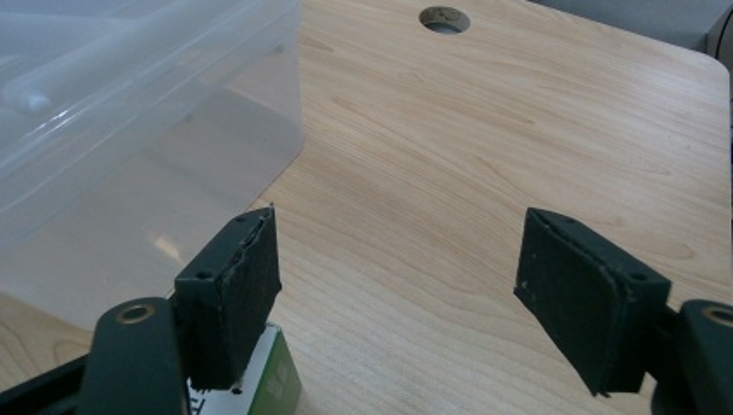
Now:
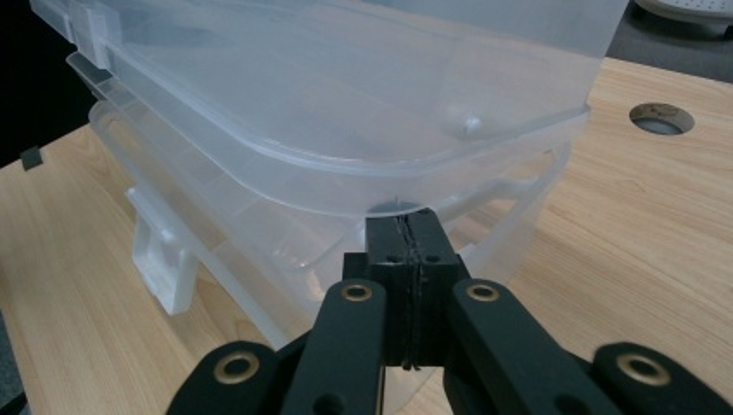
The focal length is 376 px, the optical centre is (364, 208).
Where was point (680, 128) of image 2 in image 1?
[460, 30]
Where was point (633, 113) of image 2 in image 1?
[424, 16]
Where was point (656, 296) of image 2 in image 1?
[418, 170]
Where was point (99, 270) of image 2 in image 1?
out of view
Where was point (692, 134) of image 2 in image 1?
[467, 33]
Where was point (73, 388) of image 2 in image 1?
out of view
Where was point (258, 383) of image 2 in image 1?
on the gripper
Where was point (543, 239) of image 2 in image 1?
[324, 129]
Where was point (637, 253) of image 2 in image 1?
[408, 135]
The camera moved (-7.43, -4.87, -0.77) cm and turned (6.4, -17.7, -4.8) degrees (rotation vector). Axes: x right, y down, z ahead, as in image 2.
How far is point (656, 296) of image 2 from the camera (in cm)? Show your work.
In image 1: (418, 170)
Lens distortion: small
Without the rotation = (418, 170) rotated by (-6.4, 17.7, 4.8) degrees = (547, 221)
Shift in x = 547 - 656 = -109 px
Pixels from centre = 547 - 364 = 183 px
Depth = (focal length × move right - pixels from centre × move ahead) / shift = (376 × (-7.43) - 183 × (-0.77)) / (-109) = (-2793.68 - (-140.91)) / (-109) = -2652.77 / (-109) = 24.3 cm
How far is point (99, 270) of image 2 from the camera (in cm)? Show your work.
In image 1: out of view, so can't triangulate
Depth ≈ 32.3 cm
